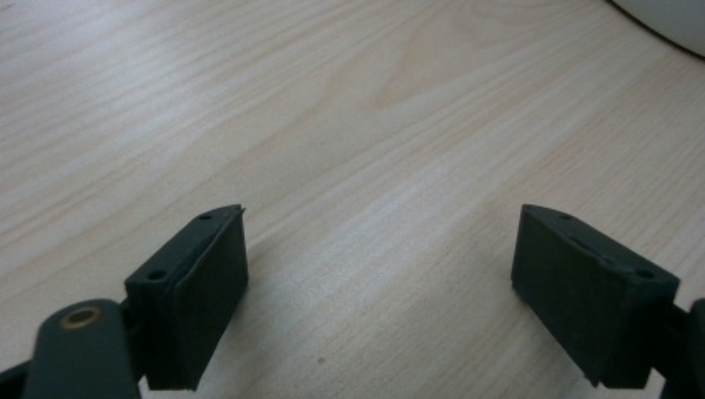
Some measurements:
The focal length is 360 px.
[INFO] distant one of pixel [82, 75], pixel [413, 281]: pixel [82, 75]
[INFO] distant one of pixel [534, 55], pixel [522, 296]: pixel [534, 55]
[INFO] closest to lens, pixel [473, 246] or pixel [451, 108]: pixel [473, 246]
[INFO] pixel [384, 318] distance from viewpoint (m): 0.102
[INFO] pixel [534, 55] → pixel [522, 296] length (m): 0.110
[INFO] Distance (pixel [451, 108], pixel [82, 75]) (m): 0.149
